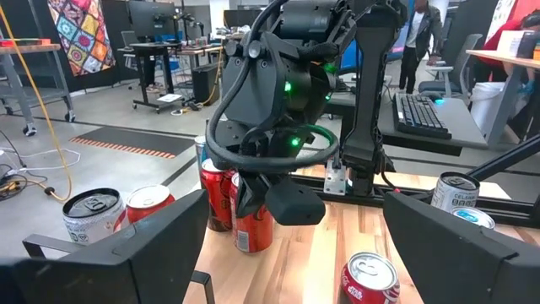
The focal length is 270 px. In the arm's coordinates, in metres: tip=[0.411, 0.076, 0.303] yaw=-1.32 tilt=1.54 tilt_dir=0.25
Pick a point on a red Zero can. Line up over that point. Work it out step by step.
Red Zero can: at (369, 284)
Spot straight below the gripper: below the picture
Gap right in the picture ≈ 0.095 m
Gap up in the picture ≈ 0.126 m
Picture right, in the arm's axes = (cos(yaw), sin(yaw)) = (cos(-1.32), sin(-1.32)) = (0.248, -0.969)
Picture up, in the arm's axes = (-sin(yaw), cos(yaw)) = (0.969, 0.248)
Move = gap right · picture right + gap up · picture up = 0.095 · (0.248, -0.969) + 0.126 · (0.969, 0.248) = (0.146, -0.061) m
Target = tip + move = (0.411, 0.076) + (0.146, -0.061) = (0.557, 0.015) m
Length of the move = √(0.146² + (-0.061)²) = 0.158 m
Lined up already (within 0.02 m)? 0.158 ≥ 0.02, so no
